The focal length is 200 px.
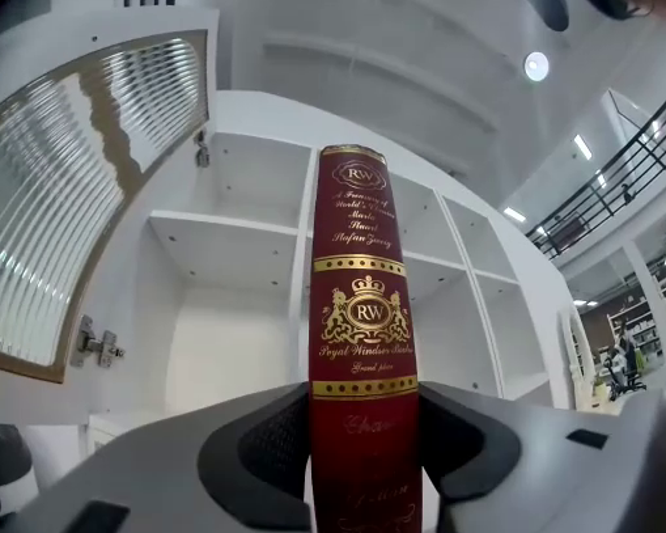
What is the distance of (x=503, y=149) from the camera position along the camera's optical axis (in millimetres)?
3289

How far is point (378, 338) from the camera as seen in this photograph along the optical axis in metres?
0.085

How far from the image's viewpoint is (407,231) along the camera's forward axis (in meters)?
0.710

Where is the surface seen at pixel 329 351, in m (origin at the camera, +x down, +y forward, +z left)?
(0.039, 0.087, 0.002)

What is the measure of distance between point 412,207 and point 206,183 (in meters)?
0.641

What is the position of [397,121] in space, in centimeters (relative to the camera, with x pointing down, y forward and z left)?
(-301.2, 345.9, -121.5)

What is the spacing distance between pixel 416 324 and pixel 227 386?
549 millimetres

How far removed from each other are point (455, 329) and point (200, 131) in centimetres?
77.4

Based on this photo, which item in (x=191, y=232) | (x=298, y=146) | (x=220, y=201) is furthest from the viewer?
(x=220, y=201)

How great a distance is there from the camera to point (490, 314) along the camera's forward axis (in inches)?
22.36

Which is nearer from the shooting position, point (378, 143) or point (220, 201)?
point (220, 201)

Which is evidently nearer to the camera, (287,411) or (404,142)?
(287,411)

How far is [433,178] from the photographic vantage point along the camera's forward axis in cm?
131.9

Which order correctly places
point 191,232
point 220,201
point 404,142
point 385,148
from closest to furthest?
point 191,232 < point 220,201 < point 385,148 < point 404,142

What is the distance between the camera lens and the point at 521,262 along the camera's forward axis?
3.529 ft

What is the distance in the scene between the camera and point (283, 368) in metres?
0.427

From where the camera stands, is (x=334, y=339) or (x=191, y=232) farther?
(x=191, y=232)

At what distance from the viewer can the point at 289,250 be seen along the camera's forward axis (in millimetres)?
367

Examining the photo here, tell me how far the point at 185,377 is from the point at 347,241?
0.497 meters

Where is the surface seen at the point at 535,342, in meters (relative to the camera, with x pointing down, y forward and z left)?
(0.219, 0.383, -0.603)

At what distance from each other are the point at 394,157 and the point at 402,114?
316.7 centimetres

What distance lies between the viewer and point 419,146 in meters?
3.822

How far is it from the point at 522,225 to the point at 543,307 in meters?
5.607
